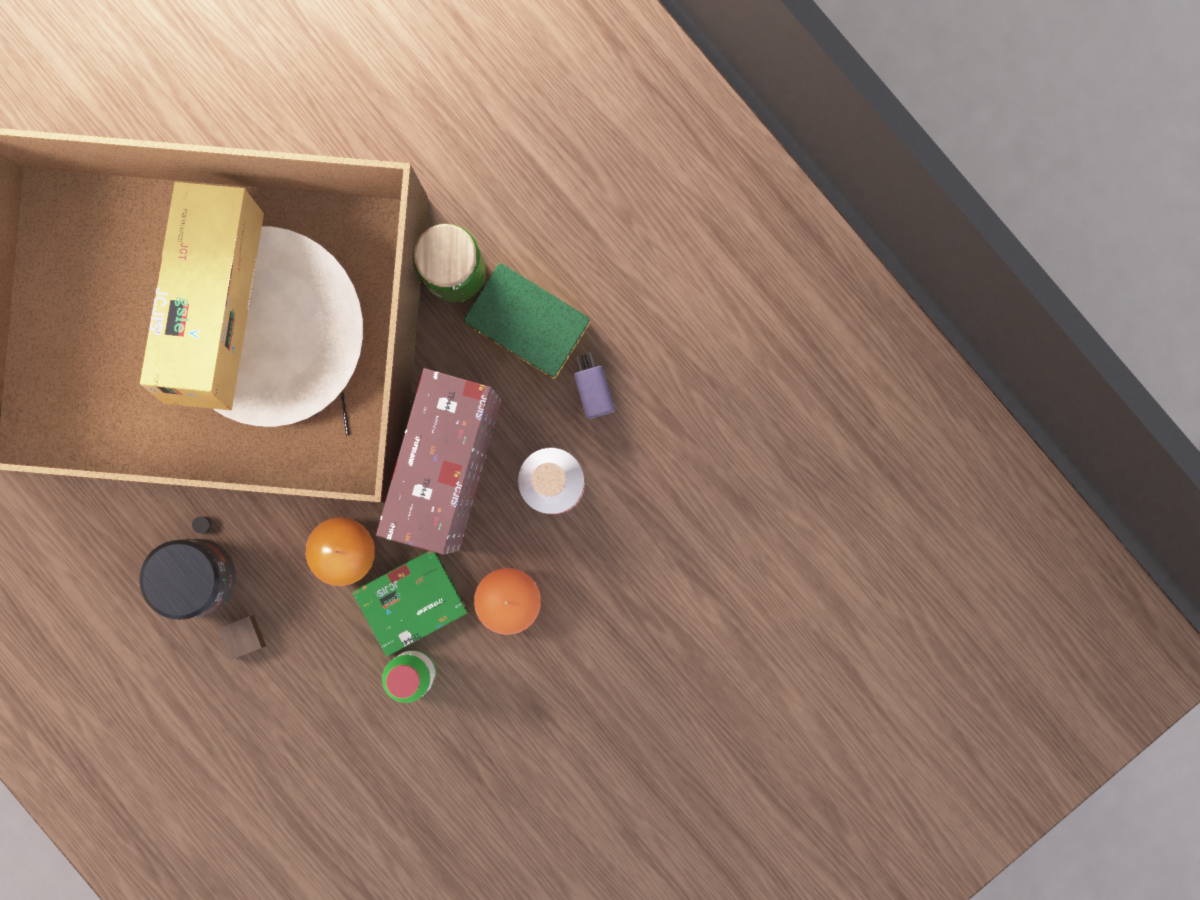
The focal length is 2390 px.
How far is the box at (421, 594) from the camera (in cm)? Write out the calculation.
Physical size ≈ 9.0 cm
Opposite edges: (369, 624), (451, 579)
Size in pixels = sqrt((451 - 369)^2 + (624 - 579)^2) = 94 px
Depth = focal length * physical size / size in pixels = 2390 * 9.0 / 94 = 228.8 cm
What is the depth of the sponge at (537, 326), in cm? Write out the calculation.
Physical size ≈ 10.4 cm
Opposite edges: (481, 292), (573, 349)
Size in pixels = sqrt((573 - 481)^2 + (349 - 292)^2) = 108 px
Depth = focal length * physical size / size in pixels = 2390 * 10.4 / 108 = 230.1 cm
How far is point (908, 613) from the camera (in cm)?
231.3
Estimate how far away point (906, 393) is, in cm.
231.9
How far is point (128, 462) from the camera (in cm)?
231.4
